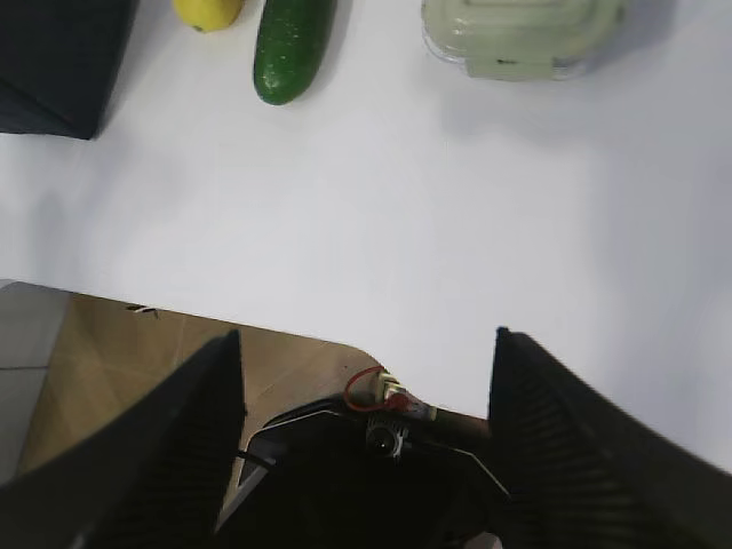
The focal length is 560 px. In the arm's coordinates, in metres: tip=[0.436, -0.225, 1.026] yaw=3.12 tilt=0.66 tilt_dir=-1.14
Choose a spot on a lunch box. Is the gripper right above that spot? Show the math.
Lunch box: pixel (520, 34)
Where the gripper would land: (477, 352)
Error right in the picture ≈ 0.034 m
Error up in the picture ≈ 0.160 m
Picture right, in the arm's axes = (cos(yaw), sin(yaw)) = (cos(3.12), sin(3.12)) = (-1.000, 0.022)
Picture up, in the arm's axes = (-sin(yaw), cos(yaw)) = (-0.022, -1.000)
Move = error right × picture right + error up × picture up = 0.034 × (-1.000, 0.022) + 0.160 × (-0.022, -1.000) = (-0.038, -0.159) m
Target = tip + move = (0.436, -0.225) + (-0.038, -0.159) = (0.398, -0.384) m
Distance to move = √((-0.038)² + (-0.159)²) = 0.163 m
Lined up (within 0.02 m)? 0.163 ≥ 0.02, so no
